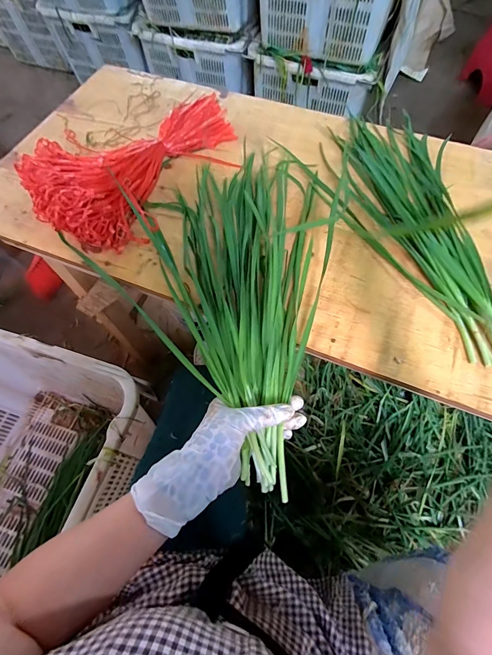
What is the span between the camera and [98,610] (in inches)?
11.86

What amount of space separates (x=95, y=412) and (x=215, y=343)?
0.771 meters

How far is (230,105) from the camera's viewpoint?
0.638 m

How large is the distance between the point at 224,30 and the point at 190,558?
168.5cm

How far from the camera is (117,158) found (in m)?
0.497

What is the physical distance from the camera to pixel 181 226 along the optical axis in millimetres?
491

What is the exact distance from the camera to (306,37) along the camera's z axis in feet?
3.888

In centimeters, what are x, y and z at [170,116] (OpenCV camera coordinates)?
(-12.6, -35.2, 55.8)

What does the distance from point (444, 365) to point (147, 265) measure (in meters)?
0.402

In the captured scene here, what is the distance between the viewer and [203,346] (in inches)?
15.01

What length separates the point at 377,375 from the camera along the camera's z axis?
39.1cm

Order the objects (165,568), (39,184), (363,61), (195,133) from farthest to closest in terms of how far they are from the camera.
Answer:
(363,61) → (195,133) → (39,184) → (165,568)

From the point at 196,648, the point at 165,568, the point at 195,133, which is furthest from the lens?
the point at 195,133

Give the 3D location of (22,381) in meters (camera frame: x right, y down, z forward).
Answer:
(-0.629, 0.151, 0.943)

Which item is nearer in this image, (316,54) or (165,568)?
(165,568)

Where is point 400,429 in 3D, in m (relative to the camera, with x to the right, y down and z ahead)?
(0.415, 0.276, 0.901)

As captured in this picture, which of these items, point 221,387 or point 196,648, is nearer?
point 196,648

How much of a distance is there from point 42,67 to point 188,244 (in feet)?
8.020

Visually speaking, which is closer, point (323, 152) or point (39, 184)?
point (39, 184)

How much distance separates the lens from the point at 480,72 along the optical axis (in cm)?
185.7

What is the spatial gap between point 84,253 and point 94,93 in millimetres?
421

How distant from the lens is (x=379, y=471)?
0.843m

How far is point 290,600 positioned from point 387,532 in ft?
1.679
